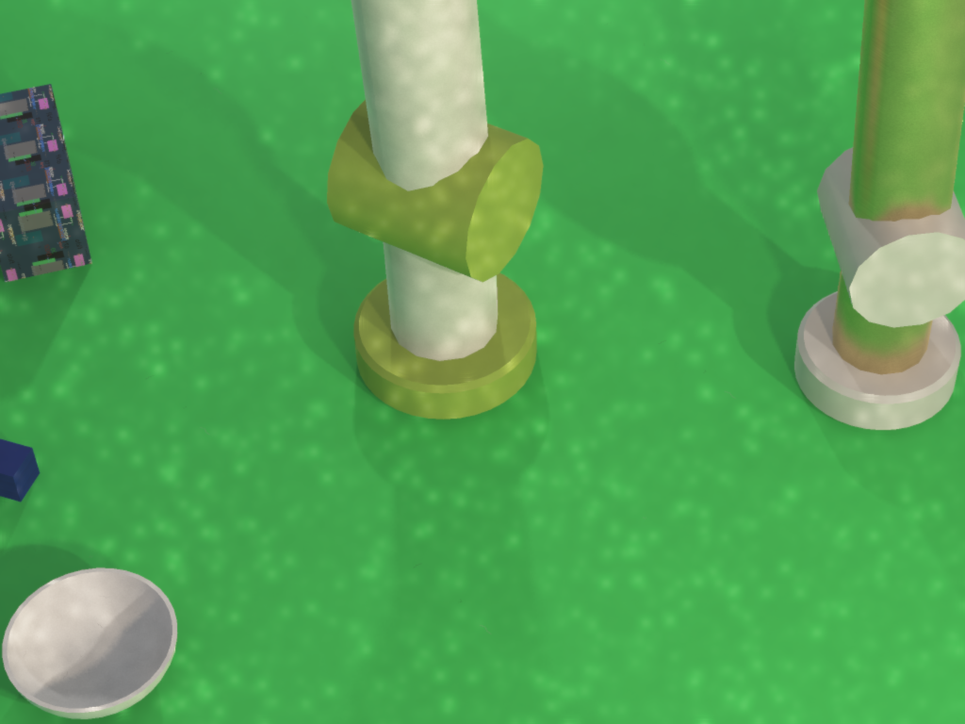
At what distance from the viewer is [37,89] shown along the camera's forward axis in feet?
5.165

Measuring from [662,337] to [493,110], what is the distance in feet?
0.927

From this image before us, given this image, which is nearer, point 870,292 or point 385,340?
point 870,292

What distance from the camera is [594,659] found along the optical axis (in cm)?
128.6

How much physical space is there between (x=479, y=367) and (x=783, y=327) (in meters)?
0.231

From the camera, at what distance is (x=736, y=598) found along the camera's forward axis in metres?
1.315

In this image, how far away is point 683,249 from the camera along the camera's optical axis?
1533 millimetres

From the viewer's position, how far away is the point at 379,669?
1.286 m

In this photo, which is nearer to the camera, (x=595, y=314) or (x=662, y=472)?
(x=662, y=472)

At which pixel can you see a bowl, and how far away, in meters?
[90, 643], 1.302 meters

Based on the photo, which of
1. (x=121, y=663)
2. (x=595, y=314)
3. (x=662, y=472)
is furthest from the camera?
(x=595, y=314)

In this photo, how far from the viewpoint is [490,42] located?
1.706 meters

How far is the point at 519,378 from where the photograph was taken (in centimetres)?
142.9

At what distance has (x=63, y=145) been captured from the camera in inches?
60.18

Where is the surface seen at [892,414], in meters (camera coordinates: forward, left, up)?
(1.390, -0.280, -0.036)

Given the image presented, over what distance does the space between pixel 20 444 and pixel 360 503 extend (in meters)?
0.235

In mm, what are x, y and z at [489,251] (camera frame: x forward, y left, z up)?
(1327, -5, 72)

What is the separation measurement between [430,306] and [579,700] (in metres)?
0.288
